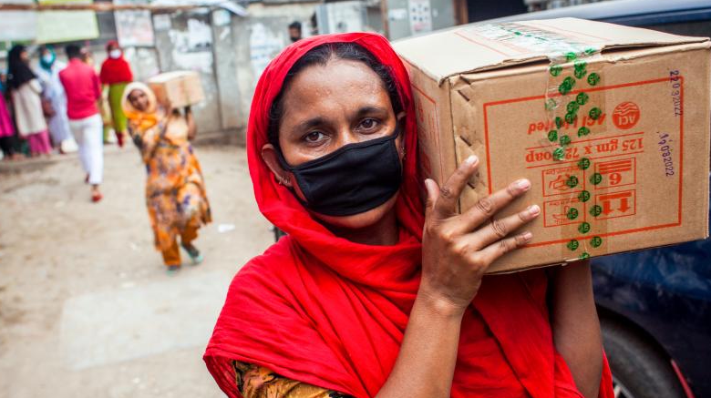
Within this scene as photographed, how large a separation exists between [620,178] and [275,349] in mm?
672

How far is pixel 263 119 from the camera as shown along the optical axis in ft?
4.39

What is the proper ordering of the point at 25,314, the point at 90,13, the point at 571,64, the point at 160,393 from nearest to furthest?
the point at 571,64, the point at 160,393, the point at 25,314, the point at 90,13

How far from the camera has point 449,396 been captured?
1212 mm

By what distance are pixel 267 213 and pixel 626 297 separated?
1.48 m

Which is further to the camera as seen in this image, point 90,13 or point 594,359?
point 90,13

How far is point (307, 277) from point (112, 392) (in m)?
3.09

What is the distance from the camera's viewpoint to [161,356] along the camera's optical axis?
4330 millimetres

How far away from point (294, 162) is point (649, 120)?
0.64m

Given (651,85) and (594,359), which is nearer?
(651,85)

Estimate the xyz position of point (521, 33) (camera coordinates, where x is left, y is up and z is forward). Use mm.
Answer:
(-326, 325, 1309)

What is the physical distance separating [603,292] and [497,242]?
141 centimetres

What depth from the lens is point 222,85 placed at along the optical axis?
1259 cm

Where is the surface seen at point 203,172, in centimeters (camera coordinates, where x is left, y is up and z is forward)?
(233, 41, 1018)

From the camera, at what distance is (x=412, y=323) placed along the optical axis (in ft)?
3.87

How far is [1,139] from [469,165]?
1340 cm

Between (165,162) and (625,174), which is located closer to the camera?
(625,174)

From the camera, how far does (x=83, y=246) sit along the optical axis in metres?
7.05

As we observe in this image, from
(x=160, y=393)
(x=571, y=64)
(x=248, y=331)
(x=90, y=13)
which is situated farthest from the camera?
(x=90, y=13)

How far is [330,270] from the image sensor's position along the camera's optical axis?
1.32 metres

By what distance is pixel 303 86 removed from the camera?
1262 mm

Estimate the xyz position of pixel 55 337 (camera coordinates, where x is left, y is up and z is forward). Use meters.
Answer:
(2.16, -1.00, 4.78)

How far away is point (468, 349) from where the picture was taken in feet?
4.25
